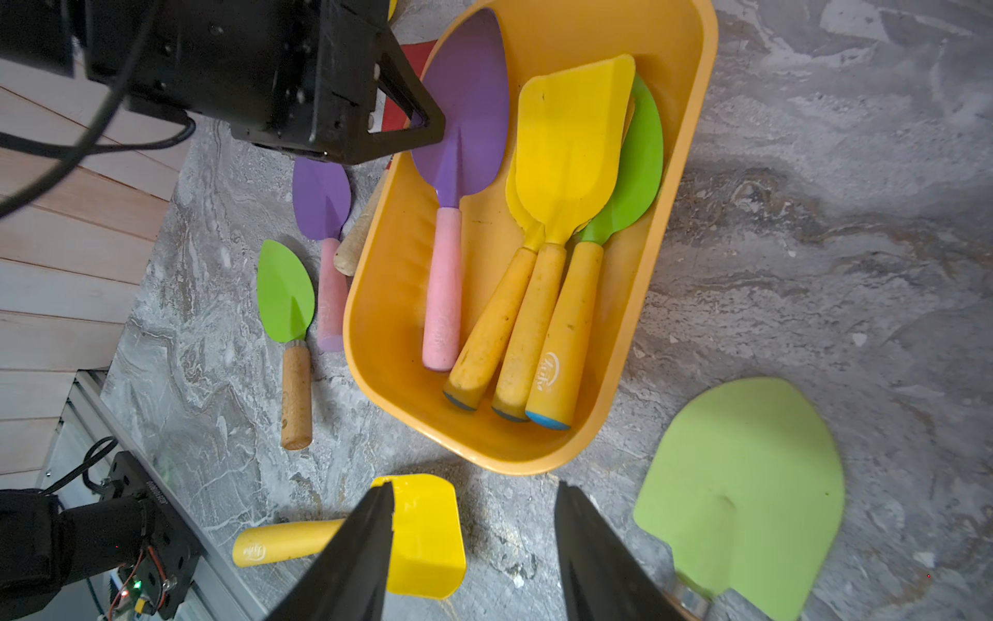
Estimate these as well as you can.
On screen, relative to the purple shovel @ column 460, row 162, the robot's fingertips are lower.
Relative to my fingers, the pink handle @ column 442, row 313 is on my left.
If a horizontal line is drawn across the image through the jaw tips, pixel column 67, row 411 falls above it.
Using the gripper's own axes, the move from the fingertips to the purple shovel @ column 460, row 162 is 0.5 in left, 2.5 in up and 7.5 in forward.
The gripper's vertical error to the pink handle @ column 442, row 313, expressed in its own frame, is 0.8 in down.
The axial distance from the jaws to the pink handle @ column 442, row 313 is 5.6 in.
